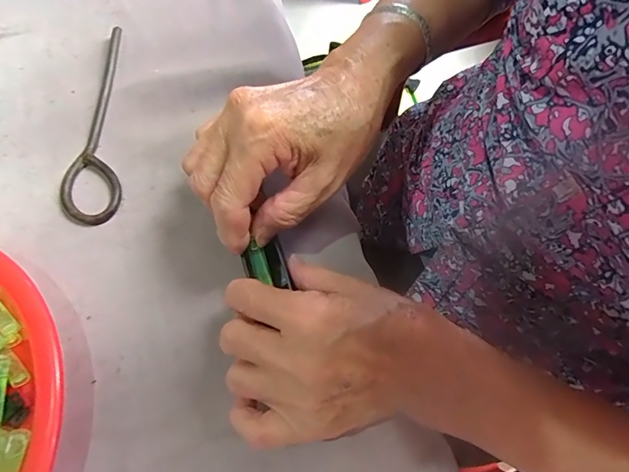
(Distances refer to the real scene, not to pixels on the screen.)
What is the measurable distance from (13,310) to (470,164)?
1.022ft

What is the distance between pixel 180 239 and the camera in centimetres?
30.0

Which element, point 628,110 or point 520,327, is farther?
point 520,327

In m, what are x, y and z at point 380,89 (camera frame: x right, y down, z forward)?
(0.039, -0.085, 0.236)

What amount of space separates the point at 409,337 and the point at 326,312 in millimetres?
44

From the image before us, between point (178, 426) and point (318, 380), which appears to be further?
point (178, 426)

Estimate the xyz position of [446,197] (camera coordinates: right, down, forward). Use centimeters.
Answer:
(10.2, -3.0, 30.8)

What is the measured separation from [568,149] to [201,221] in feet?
0.79

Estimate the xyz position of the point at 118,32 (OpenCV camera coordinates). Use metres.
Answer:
(-0.165, -0.173, 0.367)

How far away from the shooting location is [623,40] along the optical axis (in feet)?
0.55

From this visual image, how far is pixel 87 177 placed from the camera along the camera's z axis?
0.33m

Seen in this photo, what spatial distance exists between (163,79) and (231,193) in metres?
0.18

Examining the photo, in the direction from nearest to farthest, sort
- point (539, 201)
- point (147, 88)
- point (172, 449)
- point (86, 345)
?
point (539, 201), point (172, 449), point (86, 345), point (147, 88)

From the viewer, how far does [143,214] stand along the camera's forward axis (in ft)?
1.01

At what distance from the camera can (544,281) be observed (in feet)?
0.82

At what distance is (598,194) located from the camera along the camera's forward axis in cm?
19.8

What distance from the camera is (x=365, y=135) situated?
0.23 m

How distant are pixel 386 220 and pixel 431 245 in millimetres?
82

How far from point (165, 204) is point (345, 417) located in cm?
19.8

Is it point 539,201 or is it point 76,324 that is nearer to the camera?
point 539,201

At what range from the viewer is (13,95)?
0.36 meters

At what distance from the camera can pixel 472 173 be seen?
0.27 meters

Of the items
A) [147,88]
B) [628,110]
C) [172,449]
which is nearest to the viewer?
[628,110]
